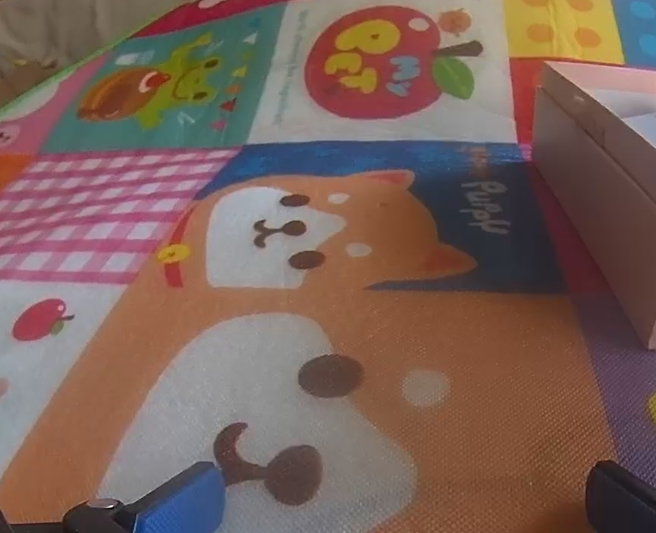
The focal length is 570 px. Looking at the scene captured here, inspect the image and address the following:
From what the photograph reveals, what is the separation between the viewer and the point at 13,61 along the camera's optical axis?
1.26 m

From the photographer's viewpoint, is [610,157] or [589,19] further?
[589,19]

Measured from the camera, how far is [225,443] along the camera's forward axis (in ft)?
0.56

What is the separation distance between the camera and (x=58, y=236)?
0.31 metres

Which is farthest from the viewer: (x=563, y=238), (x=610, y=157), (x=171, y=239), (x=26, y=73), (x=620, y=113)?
(x=26, y=73)

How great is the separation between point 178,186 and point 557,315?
0.815 ft

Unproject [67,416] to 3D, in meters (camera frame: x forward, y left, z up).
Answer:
(0.186, 0.097, -0.051)

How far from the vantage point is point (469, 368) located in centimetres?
18.9

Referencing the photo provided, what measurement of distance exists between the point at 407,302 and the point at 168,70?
39.6 cm

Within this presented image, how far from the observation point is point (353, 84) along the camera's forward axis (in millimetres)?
440

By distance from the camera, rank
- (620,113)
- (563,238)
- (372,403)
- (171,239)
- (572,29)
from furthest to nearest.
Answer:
(572,29) > (620,113) > (171,239) > (563,238) > (372,403)

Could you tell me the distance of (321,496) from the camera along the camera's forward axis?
0.15 m

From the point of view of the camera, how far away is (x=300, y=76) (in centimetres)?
45.6

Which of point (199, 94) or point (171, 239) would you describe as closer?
point (171, 239)

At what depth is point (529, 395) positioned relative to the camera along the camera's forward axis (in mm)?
174

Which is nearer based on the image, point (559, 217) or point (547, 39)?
point (559, 217)

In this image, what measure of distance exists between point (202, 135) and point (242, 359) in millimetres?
280

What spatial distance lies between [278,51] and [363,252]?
0.953ft

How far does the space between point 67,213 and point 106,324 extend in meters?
0.15

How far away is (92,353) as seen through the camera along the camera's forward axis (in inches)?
8.52

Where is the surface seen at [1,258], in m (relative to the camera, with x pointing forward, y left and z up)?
(0.298, 0.195, 0.010)

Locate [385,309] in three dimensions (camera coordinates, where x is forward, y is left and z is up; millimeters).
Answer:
(223, -23, -17)

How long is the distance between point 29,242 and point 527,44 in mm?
397
